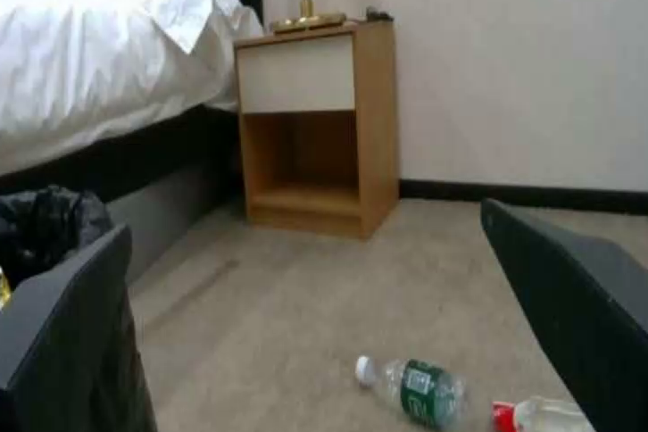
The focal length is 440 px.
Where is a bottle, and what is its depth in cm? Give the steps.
Pixel: (420, 388)
Opposite edges: (357, 360), (463, 411)
Apparent size = sqrt((463 - 357)^2 + (411 - 360)^2) = 118 px
Physical size: about 16.7 cm
Depth = focal length * physical size / apparent size = 440 * 16.7 / 118 = 62.3 cm
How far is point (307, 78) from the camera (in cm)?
120.7
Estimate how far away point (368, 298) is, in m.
0.957
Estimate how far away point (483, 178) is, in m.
1.330
